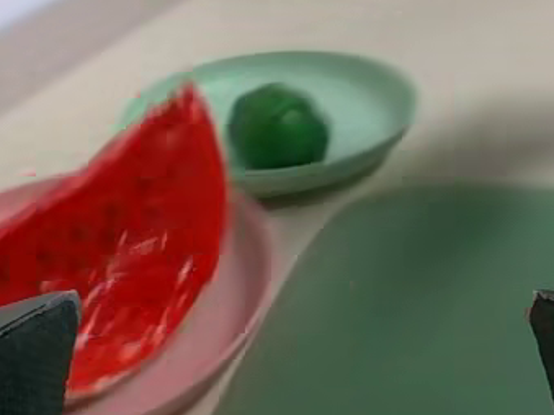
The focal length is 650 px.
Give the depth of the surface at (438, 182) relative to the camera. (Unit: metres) 0.363
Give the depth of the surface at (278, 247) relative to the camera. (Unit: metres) 0.320
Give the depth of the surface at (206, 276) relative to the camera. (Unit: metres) 0.294
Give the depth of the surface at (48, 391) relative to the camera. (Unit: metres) 0.085
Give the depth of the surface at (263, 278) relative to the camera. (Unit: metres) 0.288
